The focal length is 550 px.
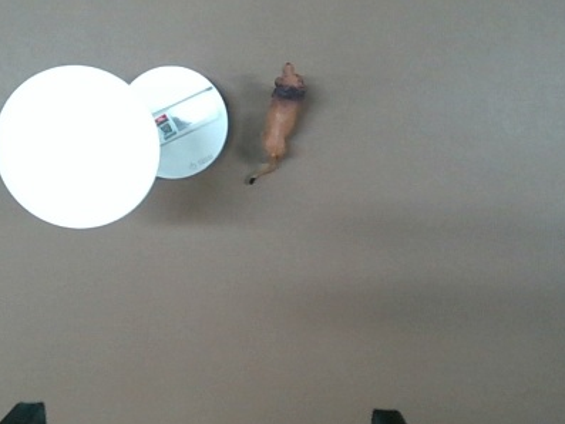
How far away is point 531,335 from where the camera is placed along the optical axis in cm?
67.6

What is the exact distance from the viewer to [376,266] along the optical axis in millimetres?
651

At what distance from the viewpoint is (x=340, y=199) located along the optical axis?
2.095 ft

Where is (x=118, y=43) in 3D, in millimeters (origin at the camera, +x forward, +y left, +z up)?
(598, 180, 184)

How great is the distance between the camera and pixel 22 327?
0.626 m

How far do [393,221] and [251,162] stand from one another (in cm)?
17.7

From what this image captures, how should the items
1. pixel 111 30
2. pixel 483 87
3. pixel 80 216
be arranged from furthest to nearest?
pixel 483 87 → pixel 111 30 → pixel 80 216

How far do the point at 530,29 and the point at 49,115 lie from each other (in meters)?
0.521

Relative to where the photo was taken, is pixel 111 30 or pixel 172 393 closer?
pixel 111 30

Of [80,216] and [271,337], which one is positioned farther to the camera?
[271,337]

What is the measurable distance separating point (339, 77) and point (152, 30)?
0.211 m

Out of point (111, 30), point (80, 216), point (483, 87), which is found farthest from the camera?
point (483, 87)

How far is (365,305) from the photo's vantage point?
65.6 centimetres

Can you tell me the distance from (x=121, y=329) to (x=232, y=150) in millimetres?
248

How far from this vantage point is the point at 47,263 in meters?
0.620

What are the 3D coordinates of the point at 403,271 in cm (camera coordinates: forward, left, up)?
(65.4, -14.0, -7.0)

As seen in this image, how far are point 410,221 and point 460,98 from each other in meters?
0.147

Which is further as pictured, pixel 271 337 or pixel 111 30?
pixel 271 337

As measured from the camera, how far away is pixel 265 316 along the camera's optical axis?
64.8 cm

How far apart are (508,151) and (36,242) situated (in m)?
0.551

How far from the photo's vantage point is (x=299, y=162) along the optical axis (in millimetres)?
630

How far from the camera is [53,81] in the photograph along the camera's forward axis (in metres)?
0.386

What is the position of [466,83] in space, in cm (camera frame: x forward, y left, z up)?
(63.4, -20.3, 14.3)
